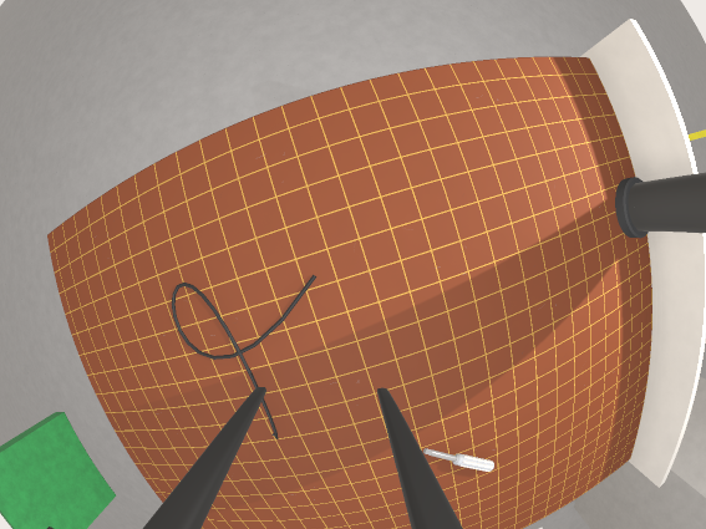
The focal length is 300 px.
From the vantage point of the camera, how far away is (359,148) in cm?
29.9

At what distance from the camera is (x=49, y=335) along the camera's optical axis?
93.9cm

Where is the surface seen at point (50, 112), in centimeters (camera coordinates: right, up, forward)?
(-160.4, 81.2, 83.9)

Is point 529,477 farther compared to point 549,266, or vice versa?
point 529,477

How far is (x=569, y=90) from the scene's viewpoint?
294mm

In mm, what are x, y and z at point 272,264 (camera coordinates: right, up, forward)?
(-86, 0, 308)

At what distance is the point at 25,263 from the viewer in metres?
0.905

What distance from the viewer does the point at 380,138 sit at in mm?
299

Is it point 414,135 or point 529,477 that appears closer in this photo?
point 414,135

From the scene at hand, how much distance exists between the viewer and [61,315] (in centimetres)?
93.2

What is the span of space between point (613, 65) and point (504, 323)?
426mm

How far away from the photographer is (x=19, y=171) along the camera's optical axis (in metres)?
0.858

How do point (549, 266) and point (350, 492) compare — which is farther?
point (350, 492)

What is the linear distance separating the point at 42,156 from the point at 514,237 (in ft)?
6.364

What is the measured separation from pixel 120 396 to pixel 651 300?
34.06 inches

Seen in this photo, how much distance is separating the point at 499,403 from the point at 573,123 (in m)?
0.386

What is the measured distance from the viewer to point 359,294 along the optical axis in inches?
12.28
